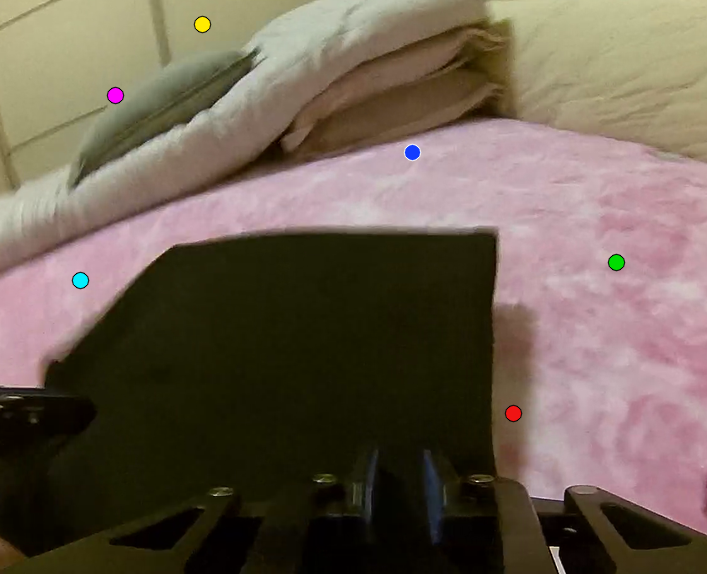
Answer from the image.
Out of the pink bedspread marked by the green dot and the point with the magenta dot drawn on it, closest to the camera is the pink bedspread marked by the green dot.
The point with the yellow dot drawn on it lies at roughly 190.8 cm from the camera.
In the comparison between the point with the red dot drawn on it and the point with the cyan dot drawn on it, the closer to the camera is the point with the red dot drawn on it.
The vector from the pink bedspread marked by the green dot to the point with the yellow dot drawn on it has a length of 220.4 cm.
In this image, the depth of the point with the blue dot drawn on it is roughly 74.4 cm.
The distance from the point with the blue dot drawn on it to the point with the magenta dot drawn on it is 182.1 cm.
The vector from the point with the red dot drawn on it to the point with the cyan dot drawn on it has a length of 58.9 cm.
